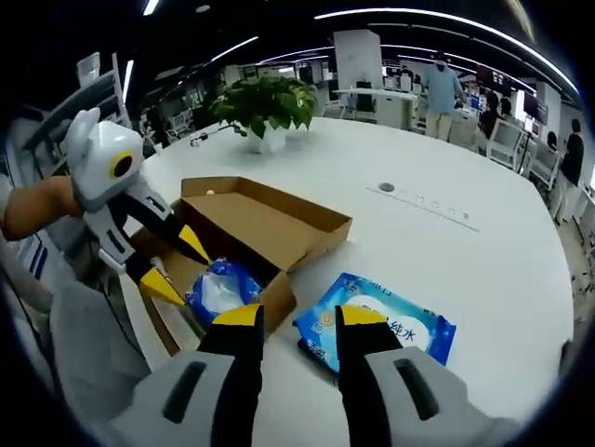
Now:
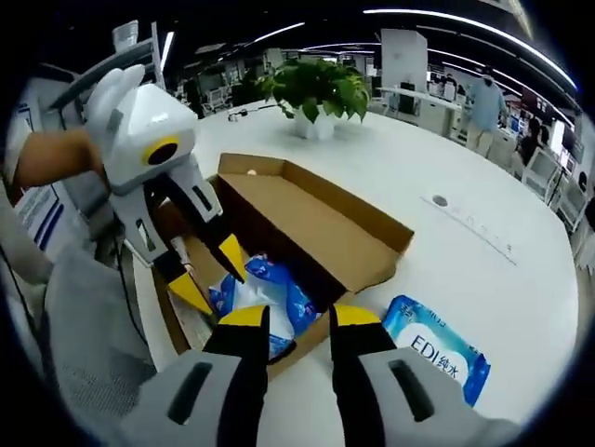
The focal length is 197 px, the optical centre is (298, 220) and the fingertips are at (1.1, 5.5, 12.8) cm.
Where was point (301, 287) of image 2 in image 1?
[255, 278]
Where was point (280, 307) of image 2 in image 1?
[238, 296]
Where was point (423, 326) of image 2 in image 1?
[369, 297]
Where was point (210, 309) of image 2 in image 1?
[183, 301]
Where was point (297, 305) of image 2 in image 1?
[252, 292]
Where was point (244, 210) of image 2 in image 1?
[205, 224]
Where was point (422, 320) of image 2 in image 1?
[367, 292]
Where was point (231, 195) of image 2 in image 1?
[193, 214]
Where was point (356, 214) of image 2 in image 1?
[298, 212]
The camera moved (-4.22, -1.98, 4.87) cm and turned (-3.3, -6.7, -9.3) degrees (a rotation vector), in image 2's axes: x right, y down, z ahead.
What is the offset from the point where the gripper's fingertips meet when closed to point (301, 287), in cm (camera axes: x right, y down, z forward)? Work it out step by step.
Same point in image 1: (255, 278)
Lens distortion: too large to triangulate
Estimated depth ≈ 20.4 cm
Right of the camera ≈ 0.4 cm
Down from the camera ≈ 7.3 cm
From the fingertips = (right, down, depth) − fingertips = (0.4, 7.3, 20.4) − (1.1, 5.5, 12.8) = (-0.7, 1.8, 7.6) cm
Between the fingers? no
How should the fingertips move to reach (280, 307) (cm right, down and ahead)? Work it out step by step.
Same point in image 1: (238, 296)
Lens distortion: small
Corrected for the turn = (238, 296) rotated by (3.3, 6.7, 9.3) degrees = (253, 273)
Parallax in y = 273 − 307 = -34 px
Pixels from centre = 273 − 220 = 53 px
Depth = (focal length × move down − pixels from centre × move ahead) / parallax = (197 × (-1.98) − 53 × 4.87) / (-34) = (-390.06 − 258.11) / (-34) = -648.17 / (-34) = 19.1 cm
Right of the camera ≈ -1.9 cm
Down from the camera ≈ 9.2 cm
From the fingertips = (right, down, depth) − fingertips = (-1.9, 9.2, 19.1) − (1.1, 5.5, 12.8) = (-3.0, 3.7, 6.3) cm
Between the fingers? no
